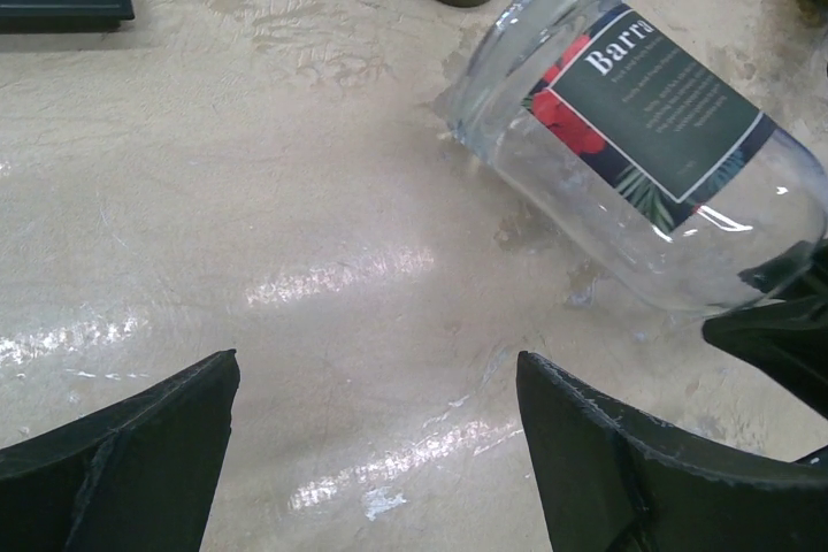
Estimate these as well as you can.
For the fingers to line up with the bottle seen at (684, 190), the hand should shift 0.118 meters to the right.
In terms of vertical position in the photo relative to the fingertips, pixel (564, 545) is further down.
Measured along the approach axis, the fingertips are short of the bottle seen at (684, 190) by 0.073 meters.
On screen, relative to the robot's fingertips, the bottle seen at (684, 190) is higher.
